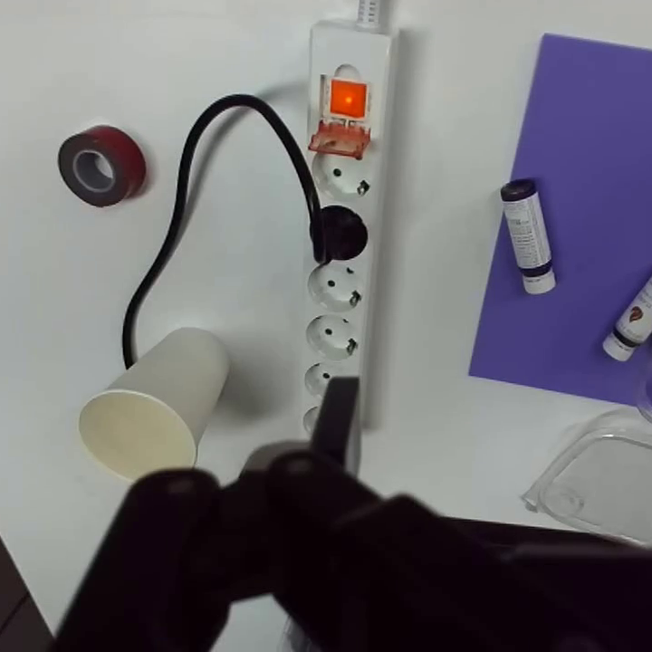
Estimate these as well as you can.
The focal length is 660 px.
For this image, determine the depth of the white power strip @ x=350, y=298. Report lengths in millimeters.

Looks like 488 millimeters.

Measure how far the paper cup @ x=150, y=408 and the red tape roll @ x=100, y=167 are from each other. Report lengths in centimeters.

About 17.4 centimeters.

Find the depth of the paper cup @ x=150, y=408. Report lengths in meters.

That's 0.459 meters.

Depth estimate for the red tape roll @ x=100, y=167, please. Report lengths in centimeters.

46.9 centimeters or so.

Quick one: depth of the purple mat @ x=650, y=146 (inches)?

The purple mat @ x=650, y=146 sits about 17.0 inches away.

